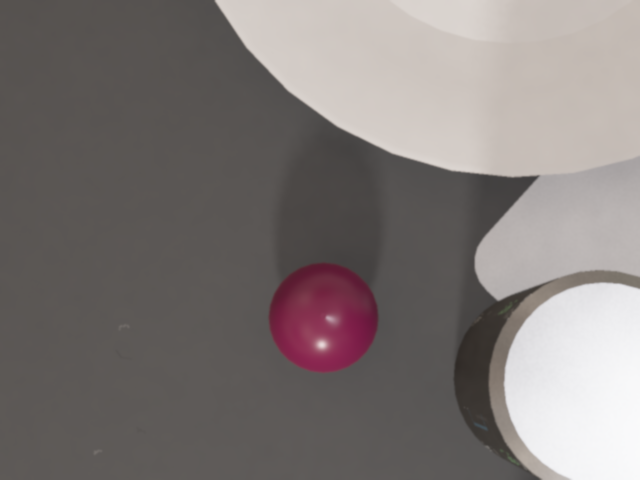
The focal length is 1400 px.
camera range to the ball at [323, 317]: 49 centimetres
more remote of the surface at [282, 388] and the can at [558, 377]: the surface at [282, 388]
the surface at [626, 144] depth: 51 centimetres
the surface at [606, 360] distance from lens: 40 centimetres
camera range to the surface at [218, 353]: 53 centimetres
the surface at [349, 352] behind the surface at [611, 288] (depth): 9 centimetres
